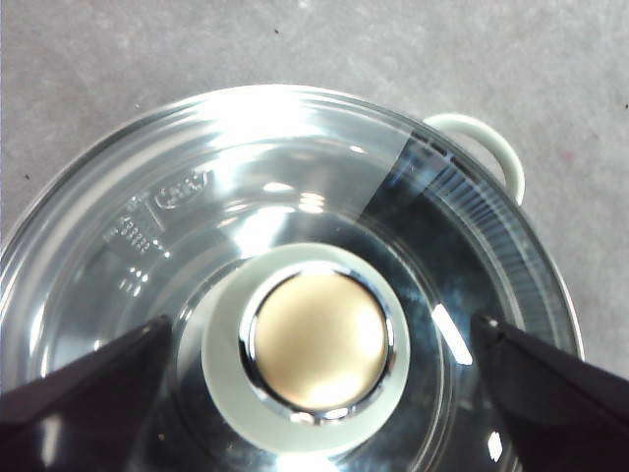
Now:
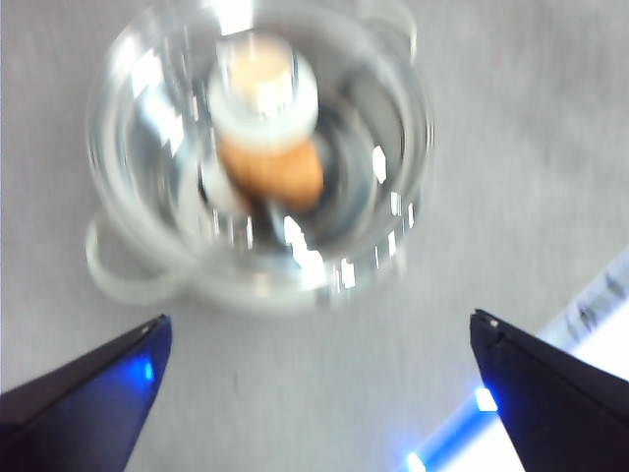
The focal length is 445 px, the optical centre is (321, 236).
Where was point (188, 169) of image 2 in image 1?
hidden
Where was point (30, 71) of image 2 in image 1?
out of view
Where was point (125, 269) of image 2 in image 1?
out of view
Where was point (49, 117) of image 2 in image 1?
out of view
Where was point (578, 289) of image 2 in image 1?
out of view
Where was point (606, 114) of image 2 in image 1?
out of view
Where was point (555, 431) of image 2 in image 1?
on the gripper
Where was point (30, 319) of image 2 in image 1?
out of view
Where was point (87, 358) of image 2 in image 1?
on the gripper
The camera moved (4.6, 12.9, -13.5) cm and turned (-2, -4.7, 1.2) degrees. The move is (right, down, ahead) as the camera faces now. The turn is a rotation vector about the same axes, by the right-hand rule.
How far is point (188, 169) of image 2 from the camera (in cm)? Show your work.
In image 1: hidden, so can't triangulate
Depth by eye ≈ 40.3 cm
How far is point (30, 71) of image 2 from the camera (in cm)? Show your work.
In image 1: out of view, so can't triangulate
Depth by eye ≈ 47.5 cm
